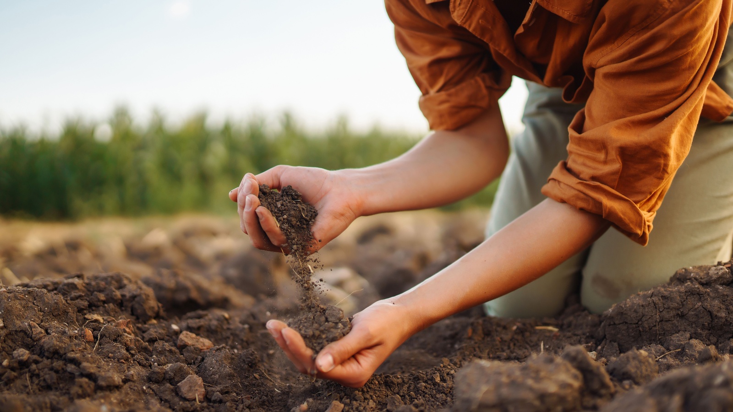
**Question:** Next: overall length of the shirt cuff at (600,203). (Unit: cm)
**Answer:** Estimated 13.0 cm.

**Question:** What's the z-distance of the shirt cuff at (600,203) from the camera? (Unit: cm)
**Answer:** Around 68.1 cm.

